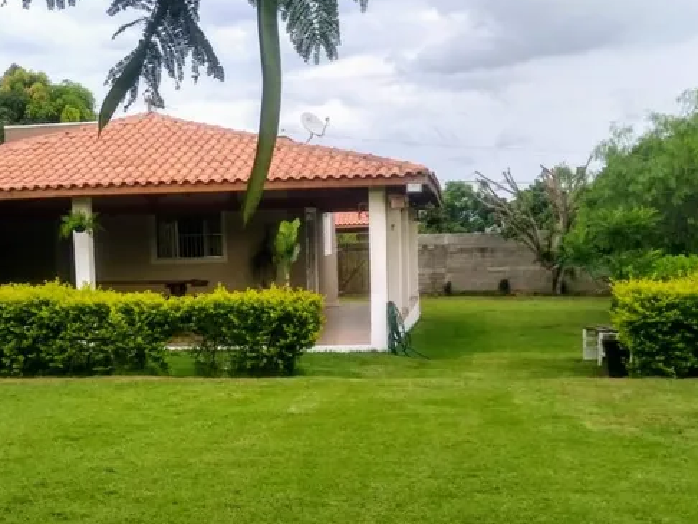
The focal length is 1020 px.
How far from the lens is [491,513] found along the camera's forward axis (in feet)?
20.1

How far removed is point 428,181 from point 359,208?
5.81ft

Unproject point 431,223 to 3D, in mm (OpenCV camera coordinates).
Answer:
(2896, -1350, 36532)

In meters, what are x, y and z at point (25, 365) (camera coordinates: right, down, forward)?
(-3.80, 1.21, 11.72)

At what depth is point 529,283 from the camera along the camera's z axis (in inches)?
1219

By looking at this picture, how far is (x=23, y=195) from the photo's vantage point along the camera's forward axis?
15882 mm

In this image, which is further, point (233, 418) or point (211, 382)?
point (211, 382)

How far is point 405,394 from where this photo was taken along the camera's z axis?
1026 centimetres

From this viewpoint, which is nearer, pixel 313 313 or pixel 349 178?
pixel 313 313

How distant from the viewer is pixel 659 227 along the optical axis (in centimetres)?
1985

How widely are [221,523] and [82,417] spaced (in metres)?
3.49

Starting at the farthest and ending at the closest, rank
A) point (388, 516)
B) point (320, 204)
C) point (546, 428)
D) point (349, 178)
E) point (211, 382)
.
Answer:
1. point (320, 204)
2. point (349, 178)
3. point (211, 382)
4. point (546, 428)
5. point (388, 516)

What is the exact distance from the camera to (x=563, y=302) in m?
27.5

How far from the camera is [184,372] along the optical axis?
12201mm

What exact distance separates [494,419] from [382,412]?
3.27 feet

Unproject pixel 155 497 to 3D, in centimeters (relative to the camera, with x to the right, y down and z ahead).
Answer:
(-124, 151, 641)

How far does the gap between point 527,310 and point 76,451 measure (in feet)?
58.1

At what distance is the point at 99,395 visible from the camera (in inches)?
397

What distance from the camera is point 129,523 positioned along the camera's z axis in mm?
5872

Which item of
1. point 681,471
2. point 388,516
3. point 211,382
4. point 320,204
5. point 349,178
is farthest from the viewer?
point 320,204

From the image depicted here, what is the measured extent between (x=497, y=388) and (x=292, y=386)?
7.05 ft

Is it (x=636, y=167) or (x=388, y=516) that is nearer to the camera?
(x=388, y=516)

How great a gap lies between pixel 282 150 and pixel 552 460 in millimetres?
10272
